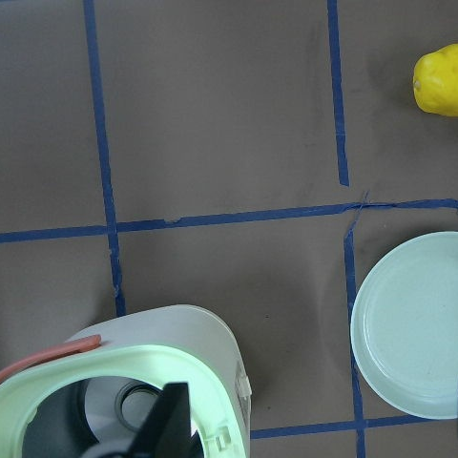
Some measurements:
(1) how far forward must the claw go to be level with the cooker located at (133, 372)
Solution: approx. 5.3 in
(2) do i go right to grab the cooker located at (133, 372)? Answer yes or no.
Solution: no
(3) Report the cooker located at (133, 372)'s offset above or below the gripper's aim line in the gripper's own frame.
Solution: down: 2.0 in
